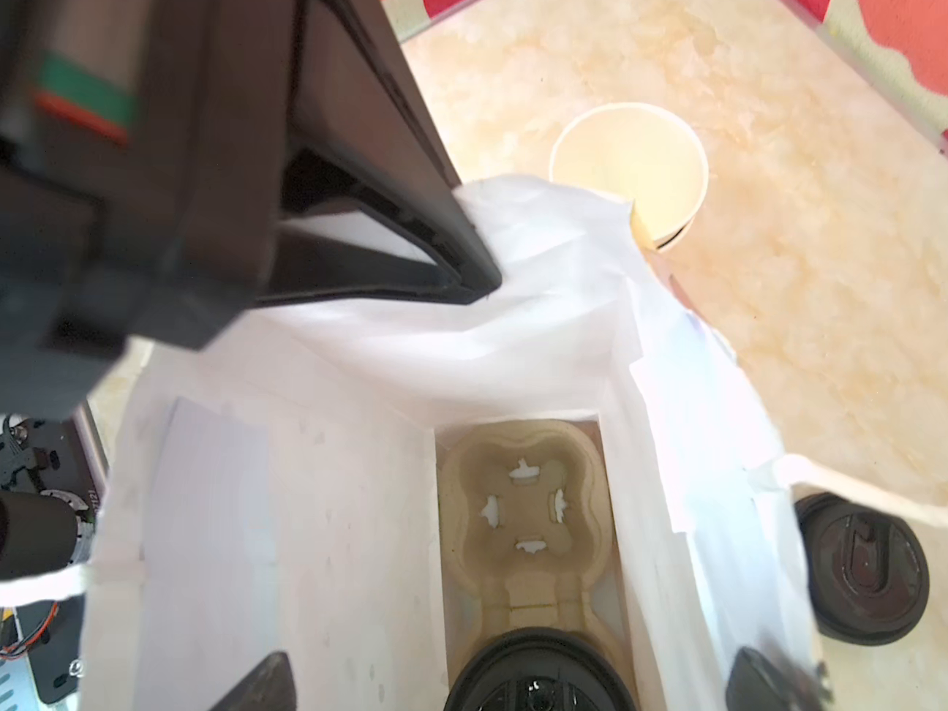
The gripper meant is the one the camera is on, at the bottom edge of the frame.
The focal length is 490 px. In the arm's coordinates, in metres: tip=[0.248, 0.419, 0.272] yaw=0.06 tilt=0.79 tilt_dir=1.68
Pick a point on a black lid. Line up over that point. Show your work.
Black lid: pixel (870, 577)
Going straight down, the gripper lands at: (526, 609)
Offset right in the picture ≈ 0.214 m
Offset up in the picture ≈ 0.020 m
Picture right, in the arm's axes = (cos(yaw), sin(yaw)) = (cos(0.06), sin(0.06)) = (0.998, 0.060)
Picture up, in the arm's axes = (-sin(yaw), cos(yaw)) = (-0.060, 0.998)
Move = offset right × picture right + offset up × picture up = 0.214 × (0.998, 0.060) + 0.020 × (-0.060, 0.998) = (0.212, 0.033) m
Target = tip + move = (0.248, 0.419) + (0.212, 0.033) = (0.460, 0.452) m
Distance to move = √(0.212² + 0.033²) = 0.215 m
Lined up before the move (within 0.02 m)? 0.215 ≥ 0.02, so no
